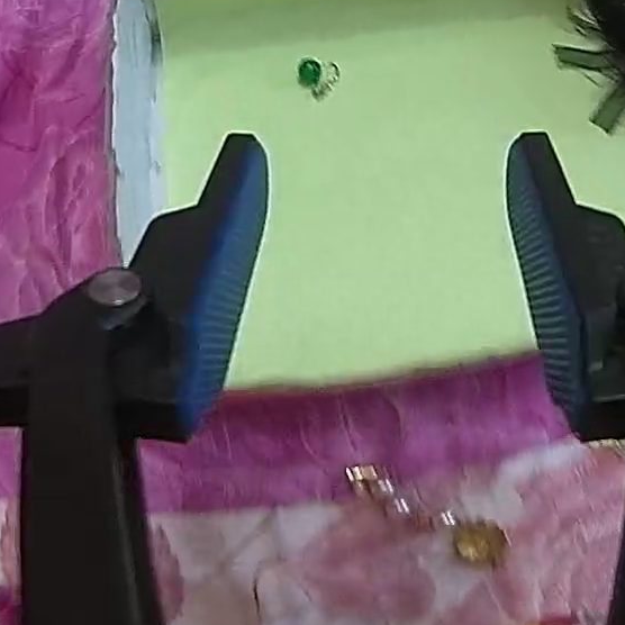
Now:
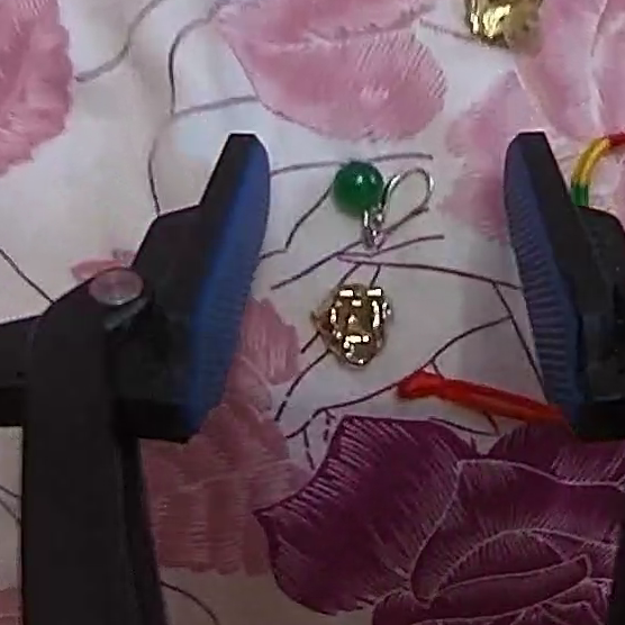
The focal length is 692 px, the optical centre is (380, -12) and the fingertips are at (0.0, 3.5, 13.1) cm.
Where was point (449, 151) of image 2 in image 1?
out of view
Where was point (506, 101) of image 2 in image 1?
[477, 601]
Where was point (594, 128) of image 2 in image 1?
[533, 615]
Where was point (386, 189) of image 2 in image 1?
out of view
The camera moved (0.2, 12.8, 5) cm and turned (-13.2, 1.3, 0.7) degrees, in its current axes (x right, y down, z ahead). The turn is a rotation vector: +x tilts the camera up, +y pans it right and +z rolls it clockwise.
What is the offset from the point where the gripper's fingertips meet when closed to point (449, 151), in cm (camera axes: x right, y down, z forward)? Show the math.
Same point in image 1: out of view, so can't triangulate
Depth by eye ≈ 13.4 cm
Right of the camera = (x − centre x) × depth / focal length = (449 − 380) × 13.4 / 692 = 1.3 cm
Down from the camera = (y − centre y) × depth / focal length = (151 − (-12)) × 13.4 / 692 = 3.2 cm
From the fingertips = (right, down, depth) − fingertips = (1.3, 3.2, 13.4) − (0.0, 3.5, 13.1) = (1.3, -0.3, 0.3) cm
Between the fingers? yes
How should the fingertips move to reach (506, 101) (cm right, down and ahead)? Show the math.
Same point in image 1: (477, 601)
Lens distortion: too large to triangulate
Depth by eye ≈ 14.1 cm
Right of the camera = (x − centre x) × depth / focal length = (506 − 380) × 14.1 / 692 = 2.6 cm
Down from the camera = (y − centre y) × depth / focal length = (101 − (-12)) × 14.1 / 692 = 2.3 cm
From the fingertips = (right, down, depth) − fingertips = (2.6, 2.3, 14.1) − (0.0, 3.5, 13.1) = (2.6, -1.2, 1.0) cm
Between the fingers? maybe
